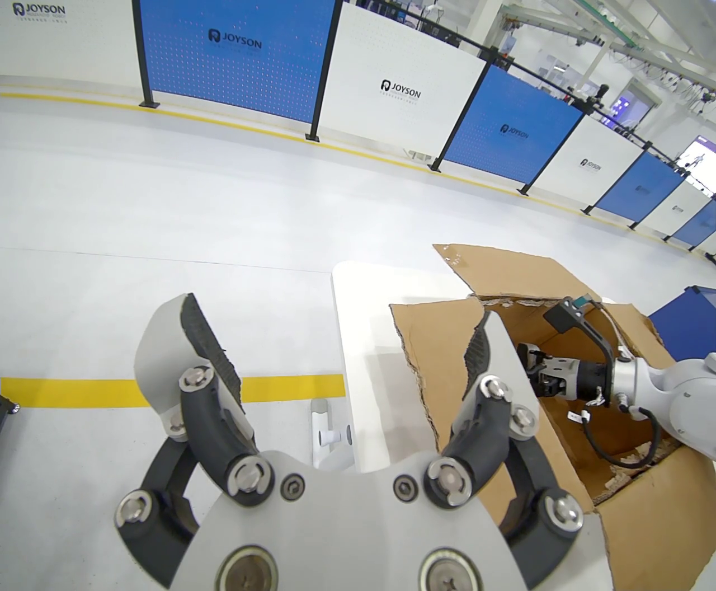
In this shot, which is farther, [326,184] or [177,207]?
[326,184]

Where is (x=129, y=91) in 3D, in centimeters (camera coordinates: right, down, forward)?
(-182.3, -175.7, 205.7)

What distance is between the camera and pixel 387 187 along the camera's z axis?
2.40 metres

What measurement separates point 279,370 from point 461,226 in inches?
79.09

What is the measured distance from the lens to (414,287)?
0.56m

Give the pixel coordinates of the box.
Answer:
(445,351)

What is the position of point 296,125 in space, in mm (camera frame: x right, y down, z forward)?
(-506, -1742, 2591)

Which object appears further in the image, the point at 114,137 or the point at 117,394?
the point at 114,137

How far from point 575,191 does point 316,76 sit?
11.130 ft

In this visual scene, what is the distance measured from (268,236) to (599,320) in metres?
1.49

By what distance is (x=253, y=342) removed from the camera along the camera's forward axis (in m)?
1.12

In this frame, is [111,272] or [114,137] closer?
[111,272]

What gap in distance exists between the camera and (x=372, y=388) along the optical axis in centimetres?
38.6

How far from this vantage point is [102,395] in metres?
0.85

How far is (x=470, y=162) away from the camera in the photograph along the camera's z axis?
9.628ft

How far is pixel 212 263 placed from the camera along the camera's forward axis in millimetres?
1316

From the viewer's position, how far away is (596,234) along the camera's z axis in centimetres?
334.4

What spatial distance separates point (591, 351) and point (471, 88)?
2.95m
